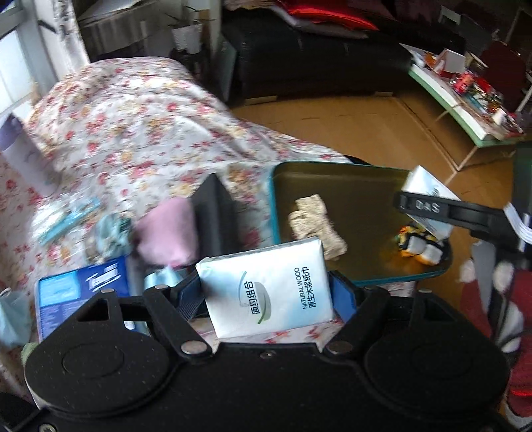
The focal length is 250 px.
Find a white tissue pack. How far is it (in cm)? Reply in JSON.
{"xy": [266, 282], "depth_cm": 12.8}
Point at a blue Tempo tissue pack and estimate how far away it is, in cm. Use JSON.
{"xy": [80, 286], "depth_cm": 21.1}
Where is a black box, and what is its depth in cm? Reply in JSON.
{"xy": [213, 216], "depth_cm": 26.7}
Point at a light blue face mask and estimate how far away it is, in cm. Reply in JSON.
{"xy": [160, 277], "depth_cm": 23.8}
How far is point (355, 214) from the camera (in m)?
0.38
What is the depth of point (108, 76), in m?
0.51
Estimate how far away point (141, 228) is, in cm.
26.0
